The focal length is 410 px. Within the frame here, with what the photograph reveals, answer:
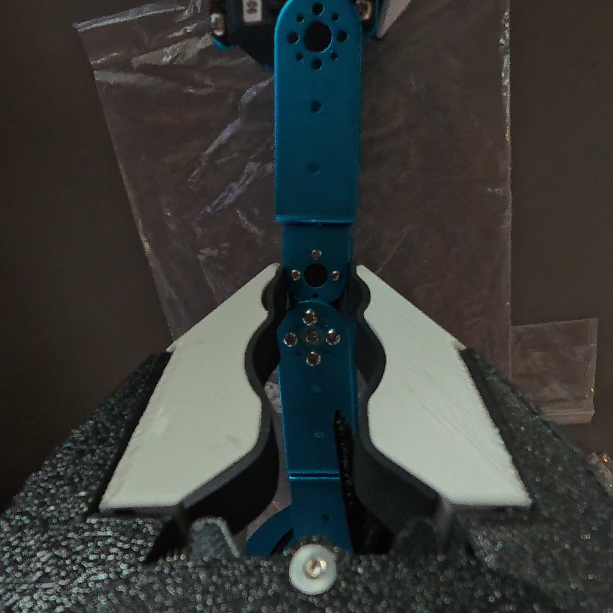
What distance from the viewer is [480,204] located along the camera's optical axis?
7.25 inches

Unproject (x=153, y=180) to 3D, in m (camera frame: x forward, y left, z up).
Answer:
(0.201, 0.074, 0.062)

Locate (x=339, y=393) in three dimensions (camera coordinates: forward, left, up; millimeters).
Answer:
(139, -12, -30)

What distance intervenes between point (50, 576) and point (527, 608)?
6.1 cm

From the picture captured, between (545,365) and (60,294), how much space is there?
260 mm

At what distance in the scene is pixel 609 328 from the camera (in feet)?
0.635

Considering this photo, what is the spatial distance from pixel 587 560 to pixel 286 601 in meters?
0.041

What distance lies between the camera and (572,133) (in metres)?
0.170

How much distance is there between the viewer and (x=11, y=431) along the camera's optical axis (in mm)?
263

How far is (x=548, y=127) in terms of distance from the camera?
0.171m

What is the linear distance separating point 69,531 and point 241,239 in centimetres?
15.8

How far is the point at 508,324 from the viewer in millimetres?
199

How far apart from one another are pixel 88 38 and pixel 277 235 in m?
0.120

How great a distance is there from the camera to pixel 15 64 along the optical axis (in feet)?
0.632

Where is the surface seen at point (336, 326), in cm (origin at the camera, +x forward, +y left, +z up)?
(13.5, -1.1, -0.7)

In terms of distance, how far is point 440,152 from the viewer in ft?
0.590

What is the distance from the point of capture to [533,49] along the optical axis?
6.42 inches
